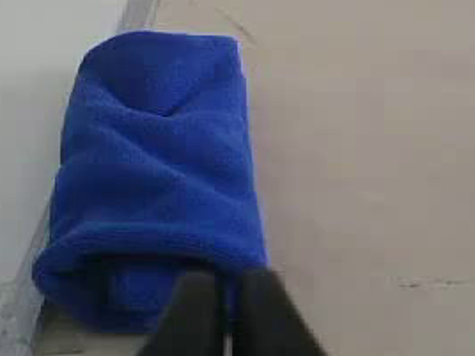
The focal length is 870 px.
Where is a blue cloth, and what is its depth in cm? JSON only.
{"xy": [156, 174], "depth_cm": 33.3}
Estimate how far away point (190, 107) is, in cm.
36.9
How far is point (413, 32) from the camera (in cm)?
49.4
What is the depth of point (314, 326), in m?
0.332
